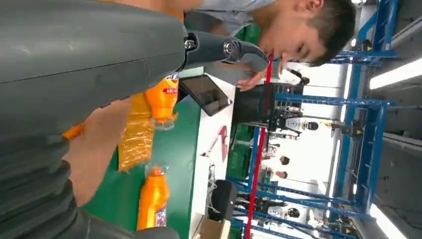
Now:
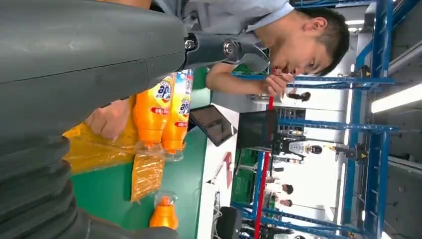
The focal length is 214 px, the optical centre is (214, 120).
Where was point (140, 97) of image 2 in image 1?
hidden
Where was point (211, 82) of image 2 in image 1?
hidden
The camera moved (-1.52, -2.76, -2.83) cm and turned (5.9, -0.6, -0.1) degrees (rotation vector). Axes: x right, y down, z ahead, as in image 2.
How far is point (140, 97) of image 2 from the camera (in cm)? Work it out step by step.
Same point in image 1: hidden, so can't triangulate
Depth by eye ≈ 43.1 cm
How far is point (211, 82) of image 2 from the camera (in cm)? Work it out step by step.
Same point in image 1: hidden, so can't triangulate
Depth by eye ≈ 81.3 cm
